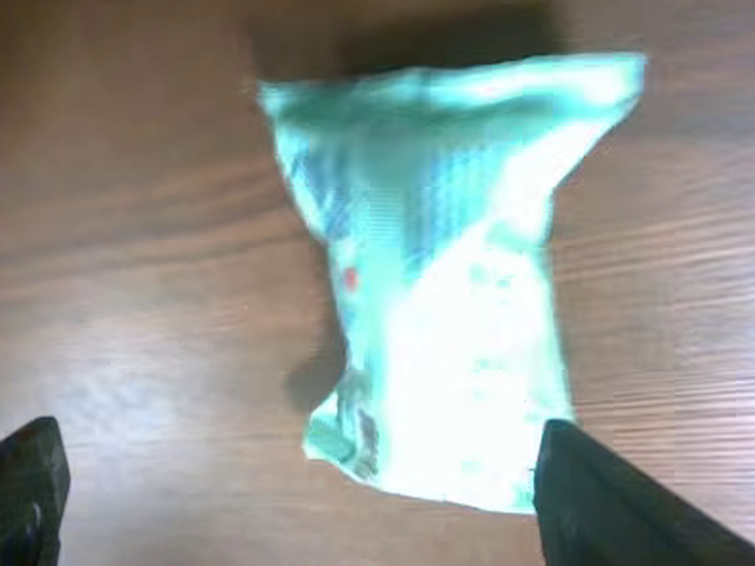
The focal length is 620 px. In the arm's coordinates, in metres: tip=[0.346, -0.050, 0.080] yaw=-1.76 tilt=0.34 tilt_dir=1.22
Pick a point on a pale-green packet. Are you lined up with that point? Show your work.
Pale-green packet: pixel (450, 321)
Going straight down, the gripper lands at: (381, 297)
Offset right in the picture ~ 0.016 m
Offset up in the picture ~ -0.004 m
Picture right, in the arm's axes = (cos(yaw), sin(yaw)) = (cos(-1.76), sin(-1.76)) = (-0.188, -0.982)
Picture up, in the arm's axes = (-sin(yaw), cos(yaw)) = (0.982, -0.188)
Move = offset right * picture right + offset up * picture up = 0.016 * (-0.188, -0.982) + (-0.004) * (0.982, -0.188) = (-0.007, -0.015) m
Goal = tip + move = (0.346, -0.050) + (-0.007, -0.015) = (0.339, -0.065) m
Distance to move = sqrt((-0.007)**2 + (-0.015)**2) = 0.017 m
Lined up (within 0.02 m)? 0.017 < 0.02, so yes
